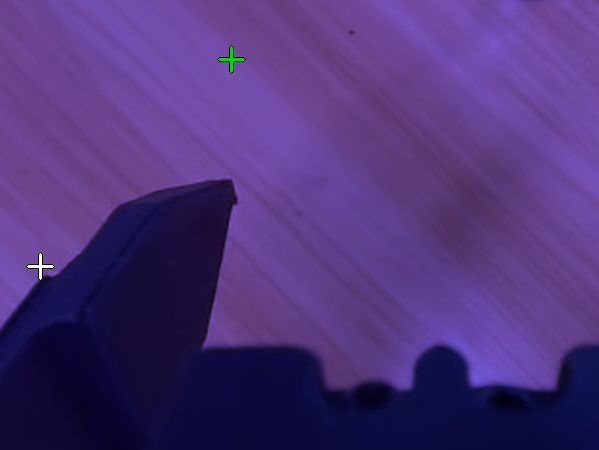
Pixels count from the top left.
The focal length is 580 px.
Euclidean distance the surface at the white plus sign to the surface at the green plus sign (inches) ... 5.8
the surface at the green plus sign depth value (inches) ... 13.5
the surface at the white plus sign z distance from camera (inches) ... 13.2
